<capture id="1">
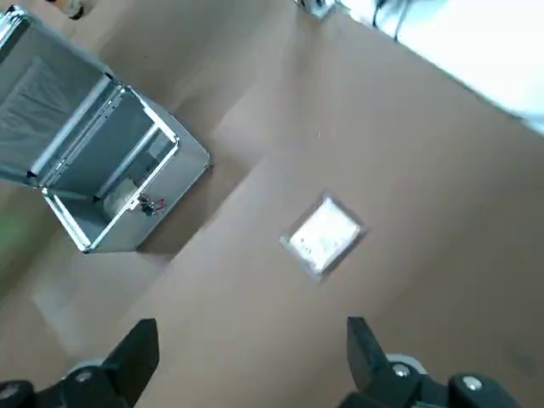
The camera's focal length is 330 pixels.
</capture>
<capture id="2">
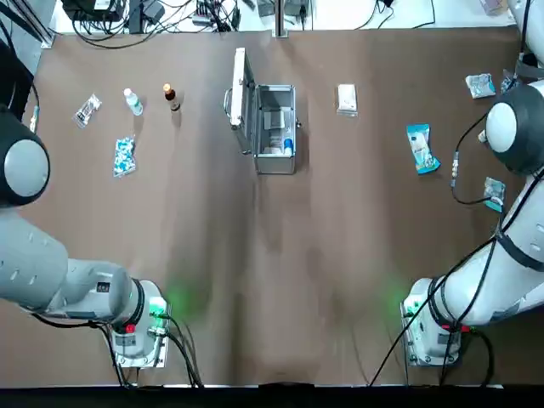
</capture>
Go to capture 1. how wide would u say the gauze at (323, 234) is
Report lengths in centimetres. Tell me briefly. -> Somewhere near 11.3 cm.
